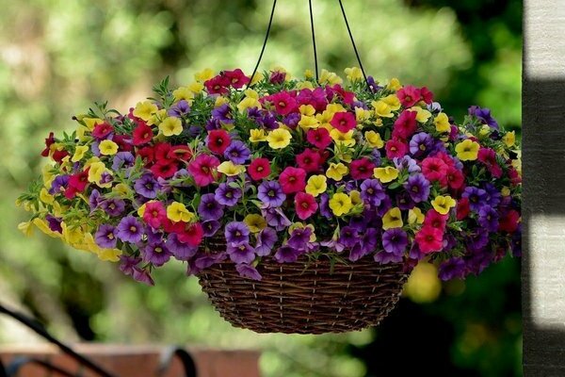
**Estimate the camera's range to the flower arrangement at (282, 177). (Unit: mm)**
1906 millimeters

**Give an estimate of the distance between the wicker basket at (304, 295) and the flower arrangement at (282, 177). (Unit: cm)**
17.3 centimeters

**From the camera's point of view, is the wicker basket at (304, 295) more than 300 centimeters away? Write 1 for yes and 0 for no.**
0

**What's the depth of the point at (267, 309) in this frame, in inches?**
78.8 inches

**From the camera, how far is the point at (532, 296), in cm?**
180.1 centimeters

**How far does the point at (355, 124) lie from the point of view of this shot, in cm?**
195.1 centimeters

